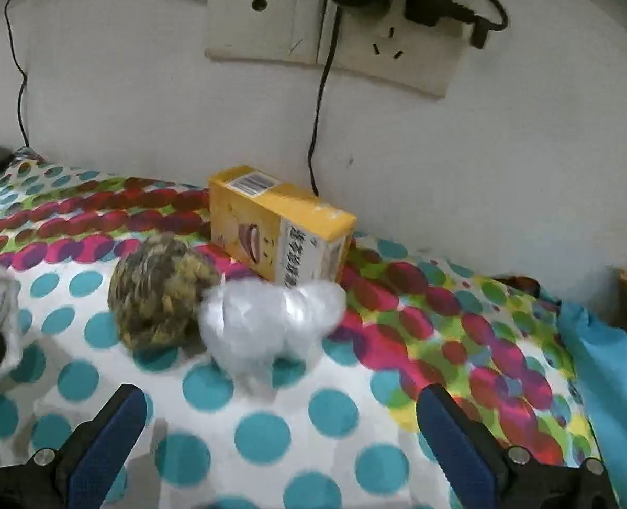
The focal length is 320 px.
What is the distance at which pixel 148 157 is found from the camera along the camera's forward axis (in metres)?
0.269

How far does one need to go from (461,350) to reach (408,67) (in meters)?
0.178

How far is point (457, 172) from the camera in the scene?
21.0 centimetres

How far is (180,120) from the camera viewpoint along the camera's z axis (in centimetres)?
24.0

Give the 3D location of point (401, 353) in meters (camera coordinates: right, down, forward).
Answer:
(0.050, 0.053, 0.167)

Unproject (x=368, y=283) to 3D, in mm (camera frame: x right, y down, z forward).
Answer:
(36, 18, 208)

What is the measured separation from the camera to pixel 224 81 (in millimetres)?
213

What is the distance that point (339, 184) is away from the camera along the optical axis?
24.2cm

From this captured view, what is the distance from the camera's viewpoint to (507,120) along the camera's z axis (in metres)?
0.176

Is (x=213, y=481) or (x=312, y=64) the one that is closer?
(x=213, y=481)

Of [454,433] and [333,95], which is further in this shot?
[333,95]

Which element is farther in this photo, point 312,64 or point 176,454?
point 312,64

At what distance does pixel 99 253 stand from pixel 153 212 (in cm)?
5.9

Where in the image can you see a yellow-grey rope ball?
[160,295]

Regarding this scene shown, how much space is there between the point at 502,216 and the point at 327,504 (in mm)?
222

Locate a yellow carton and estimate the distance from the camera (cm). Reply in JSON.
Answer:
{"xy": [283, 227], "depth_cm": 16.4}

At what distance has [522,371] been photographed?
0.556 feet

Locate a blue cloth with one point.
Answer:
[618,410]

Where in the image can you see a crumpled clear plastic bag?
(267, 321)

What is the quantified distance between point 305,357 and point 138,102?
0.840 feet

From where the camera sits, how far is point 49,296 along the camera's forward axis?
15.4cm
